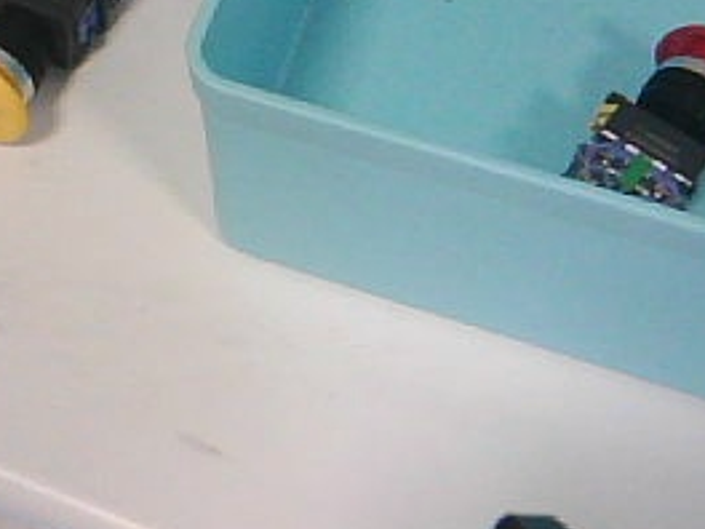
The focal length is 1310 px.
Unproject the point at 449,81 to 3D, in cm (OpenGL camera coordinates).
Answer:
(3.3, 6.3, -46.5)

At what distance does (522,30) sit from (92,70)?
0.153 meters

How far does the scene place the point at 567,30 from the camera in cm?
48.1

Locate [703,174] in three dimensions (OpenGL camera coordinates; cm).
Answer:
(11.7, 3.0, -45.9)

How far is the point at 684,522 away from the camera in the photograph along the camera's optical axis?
406 millimetres

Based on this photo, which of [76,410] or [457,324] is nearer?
[76,410]

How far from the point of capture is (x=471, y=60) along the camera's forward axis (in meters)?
0.470

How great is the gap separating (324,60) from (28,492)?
0.182 meters

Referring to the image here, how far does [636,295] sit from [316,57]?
5.98 inches

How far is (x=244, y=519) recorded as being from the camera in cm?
38.7

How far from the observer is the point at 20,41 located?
423 millimetres

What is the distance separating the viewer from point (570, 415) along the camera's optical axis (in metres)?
0.417

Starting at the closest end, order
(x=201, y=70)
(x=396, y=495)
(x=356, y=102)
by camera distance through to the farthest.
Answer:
(x=201, y=70)
(x=396, y=495)
(x=356, y=102)

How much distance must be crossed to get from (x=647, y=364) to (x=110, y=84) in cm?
20.0

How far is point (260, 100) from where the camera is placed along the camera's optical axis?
0.335m

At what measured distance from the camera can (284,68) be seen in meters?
0.456

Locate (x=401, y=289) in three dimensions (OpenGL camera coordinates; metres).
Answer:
(0.015, -0.008, -0.417)

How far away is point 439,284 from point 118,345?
101 millimetres

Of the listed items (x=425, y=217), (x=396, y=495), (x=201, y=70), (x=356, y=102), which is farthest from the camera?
(x=356, y=102)

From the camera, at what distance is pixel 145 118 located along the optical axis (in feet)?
1.465

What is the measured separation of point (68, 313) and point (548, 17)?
203 mm

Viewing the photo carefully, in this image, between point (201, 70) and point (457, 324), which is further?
point (457, 324)

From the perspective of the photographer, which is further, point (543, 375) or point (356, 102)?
point (356, 102)
